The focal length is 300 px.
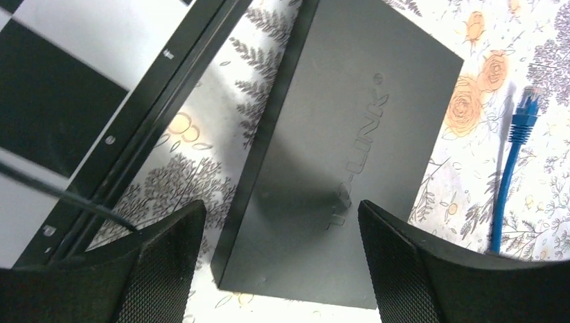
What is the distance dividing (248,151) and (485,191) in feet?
0.661

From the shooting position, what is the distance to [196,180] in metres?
0.150

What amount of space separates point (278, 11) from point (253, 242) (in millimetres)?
117

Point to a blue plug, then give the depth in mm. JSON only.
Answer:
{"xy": [522, 115], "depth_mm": 225}

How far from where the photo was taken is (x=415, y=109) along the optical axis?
0.166 meters

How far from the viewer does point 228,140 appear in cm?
15.3

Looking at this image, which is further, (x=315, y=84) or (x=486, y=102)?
(x=486, y=102)

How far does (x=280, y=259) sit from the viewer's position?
146 millimetres

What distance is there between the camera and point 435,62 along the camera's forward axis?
0.166 m

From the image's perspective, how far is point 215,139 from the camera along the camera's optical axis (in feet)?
0.495

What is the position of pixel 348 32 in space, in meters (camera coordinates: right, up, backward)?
(0.031, 0.062, -0.143)

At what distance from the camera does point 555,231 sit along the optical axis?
28.9cm

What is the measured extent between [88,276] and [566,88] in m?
0.365

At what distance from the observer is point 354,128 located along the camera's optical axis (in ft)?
0.498

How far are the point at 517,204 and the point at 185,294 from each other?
283 millimetres

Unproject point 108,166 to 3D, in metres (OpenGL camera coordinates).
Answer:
(-0.060, -0.002, -0.102)

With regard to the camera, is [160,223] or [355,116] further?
[355,116]

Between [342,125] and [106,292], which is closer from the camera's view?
[106,292]
